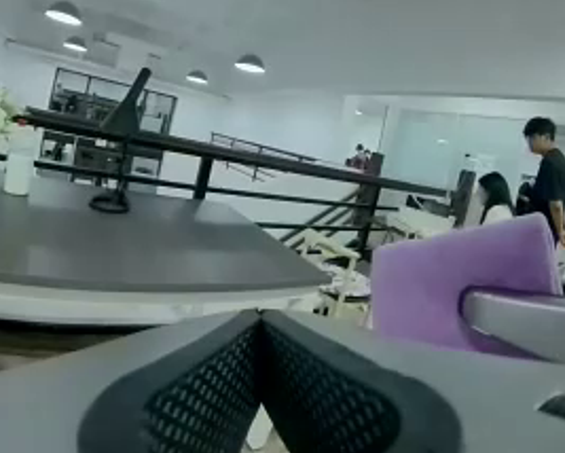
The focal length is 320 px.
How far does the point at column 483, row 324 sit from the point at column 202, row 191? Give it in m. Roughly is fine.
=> 1.5 m
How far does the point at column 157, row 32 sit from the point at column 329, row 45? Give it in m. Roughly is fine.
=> 3.6 m
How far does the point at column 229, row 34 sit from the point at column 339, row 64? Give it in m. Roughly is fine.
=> 2.4 m
